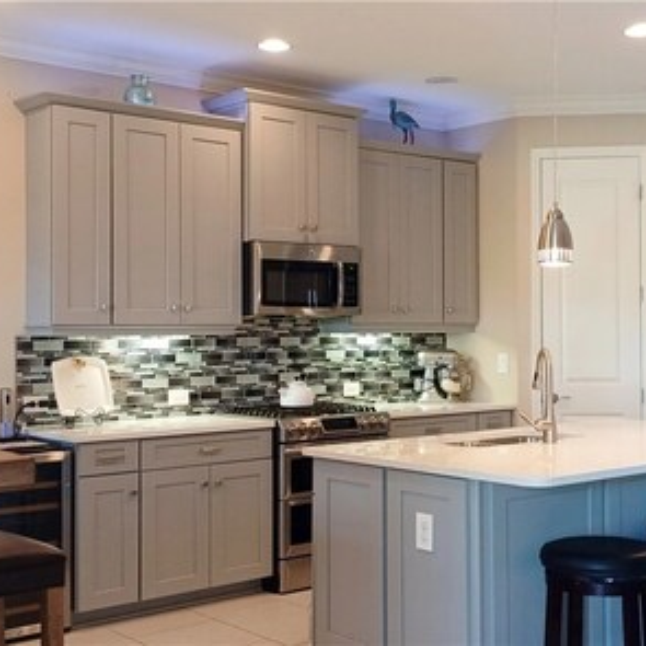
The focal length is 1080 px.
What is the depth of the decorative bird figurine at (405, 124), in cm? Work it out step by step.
Opposite edges: (389, 99), (415, 142)
Physical size ≈ 29.0 cm
Size in pixels = √((415 − 389)² + (142 − 99)²) = 50 px
Depth = focal length × physical size / size in pixels = 1080 × 29.0 / 50 = 626.4 cm
